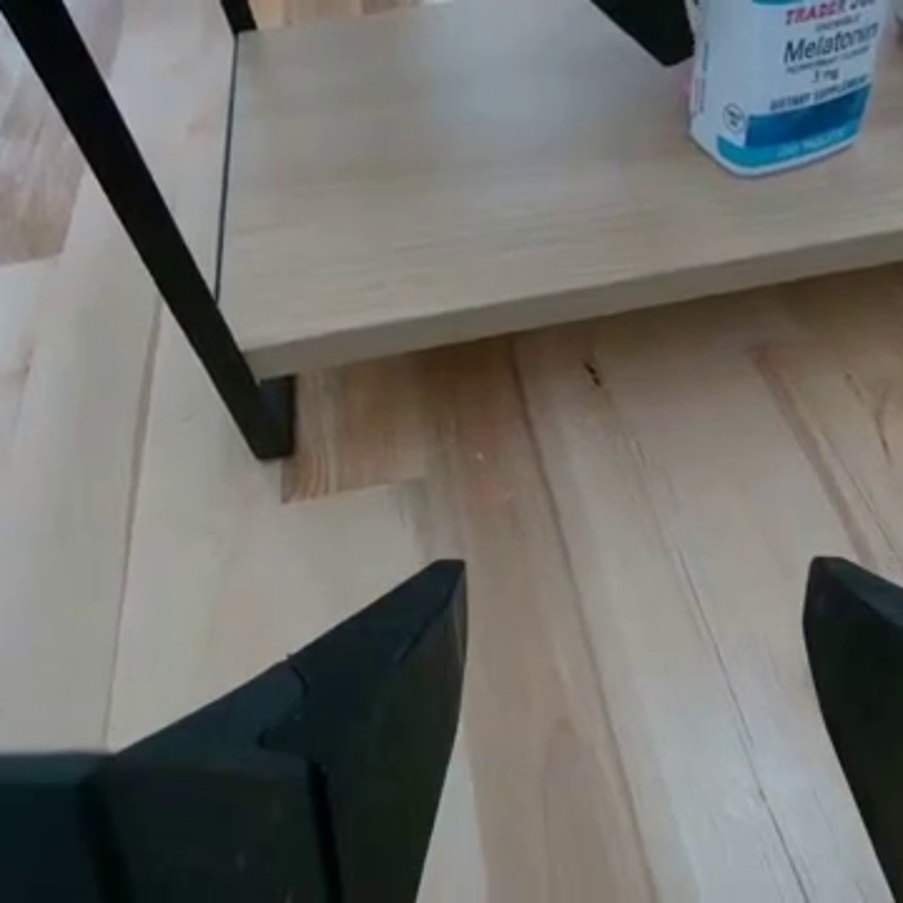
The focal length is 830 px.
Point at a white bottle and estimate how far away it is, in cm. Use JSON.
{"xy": [786, 51], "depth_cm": 22.8}
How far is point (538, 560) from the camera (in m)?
0.228
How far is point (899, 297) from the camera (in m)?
0.290
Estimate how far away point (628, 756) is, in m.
0.194
